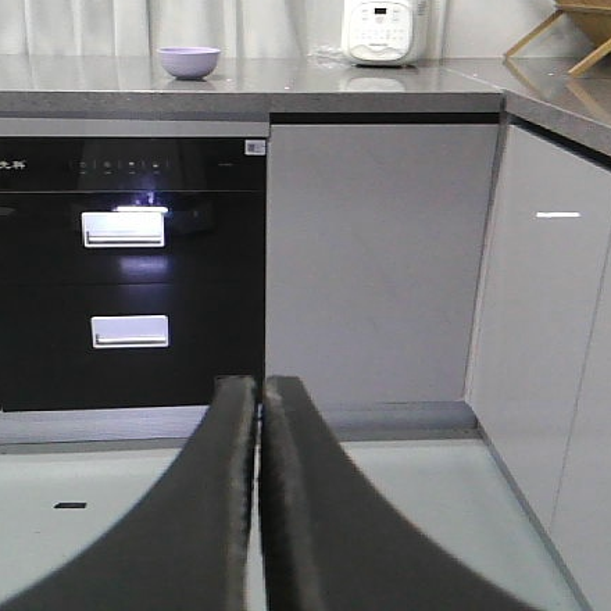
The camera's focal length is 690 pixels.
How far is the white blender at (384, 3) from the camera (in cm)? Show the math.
Physical span ~ 19.9 cm
Endpoints: (344, 3), (426, 5)
Apparent span = sqrt((426 - 344)**2 + (5 - 3)**2) = 82 px
Distance from the camera = focal length * physical span / apparent span = 690 * 19.9 / 82 = 167.5 cm
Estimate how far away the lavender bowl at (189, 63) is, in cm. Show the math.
Physical span ~ 11.6 cm
Endpoints: (161, 63), (215, 63)
Apparent span = 215 - 161 = 54 px
Distance from the camera = focal length * physical span / apparent span = 690 * 11.6 / 54 = 148.2 cm
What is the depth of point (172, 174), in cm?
133.3
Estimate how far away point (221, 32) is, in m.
1.771
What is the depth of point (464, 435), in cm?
167.7
